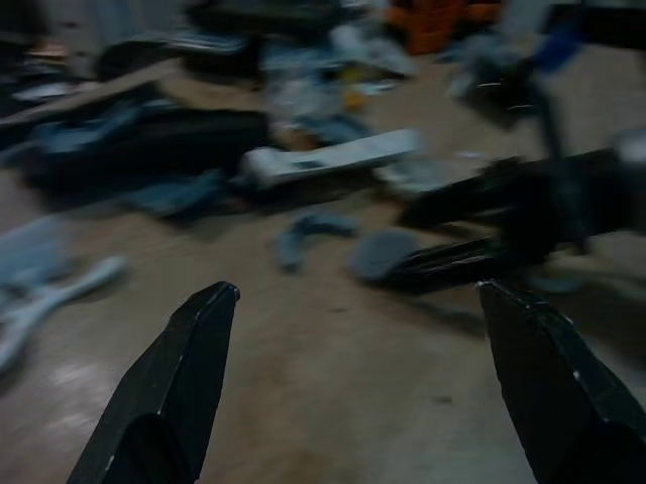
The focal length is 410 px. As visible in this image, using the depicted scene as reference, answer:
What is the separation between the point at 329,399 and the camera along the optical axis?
217 millimetres

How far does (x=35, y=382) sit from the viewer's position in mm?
223

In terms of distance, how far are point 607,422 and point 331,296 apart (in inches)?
8.35

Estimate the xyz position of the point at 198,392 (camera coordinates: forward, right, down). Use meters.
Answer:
(0.079, -0.025, 0.029)

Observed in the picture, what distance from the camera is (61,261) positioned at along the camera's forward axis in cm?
27.8

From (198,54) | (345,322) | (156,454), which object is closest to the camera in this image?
(156,454)

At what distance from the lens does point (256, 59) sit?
0.519 meters

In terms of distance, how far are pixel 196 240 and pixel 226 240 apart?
0.023m

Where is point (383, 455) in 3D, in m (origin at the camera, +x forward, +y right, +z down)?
(0.197, 0.026, 0.103)

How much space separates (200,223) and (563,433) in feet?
0.958

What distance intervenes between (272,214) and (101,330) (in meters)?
0.146

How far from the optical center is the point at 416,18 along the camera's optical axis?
0.602 metres

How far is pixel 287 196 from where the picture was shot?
34.5 centimetres

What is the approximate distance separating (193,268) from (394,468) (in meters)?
0.180

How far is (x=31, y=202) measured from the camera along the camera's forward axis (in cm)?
34.1

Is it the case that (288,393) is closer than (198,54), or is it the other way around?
(288,393)

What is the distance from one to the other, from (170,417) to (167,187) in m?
0.309

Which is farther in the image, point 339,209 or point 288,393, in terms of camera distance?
point 339,209

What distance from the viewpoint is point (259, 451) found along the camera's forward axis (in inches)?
7.77

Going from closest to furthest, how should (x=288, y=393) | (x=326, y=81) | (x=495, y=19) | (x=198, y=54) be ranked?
(x=288, y=393), (x=326, y=81), (x=198, y=54), (x=495, y=19)

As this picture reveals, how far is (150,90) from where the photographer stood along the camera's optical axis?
0.409 meters

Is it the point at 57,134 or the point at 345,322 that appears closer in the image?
the point at 345,322

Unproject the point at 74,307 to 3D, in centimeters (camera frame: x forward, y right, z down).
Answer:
(26.1, -16.3, 4.2)
